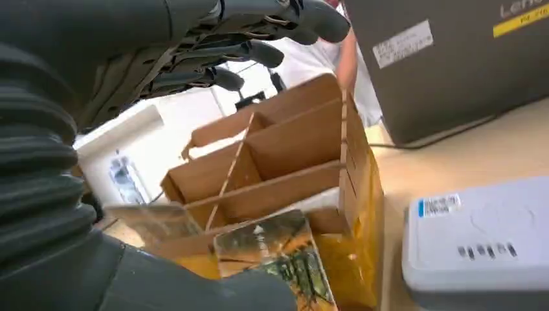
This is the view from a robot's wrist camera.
### Calculate the distance from the surface at x=322, y=80 to the surface at x=205, y=253.
19.2 centimeters

### Please report the distance between the lens and the surface at x=205, y=253.
19.1 centimeters

### What's the depth of the surface at x=322, y=80 in this frame?
27.7 centimeters

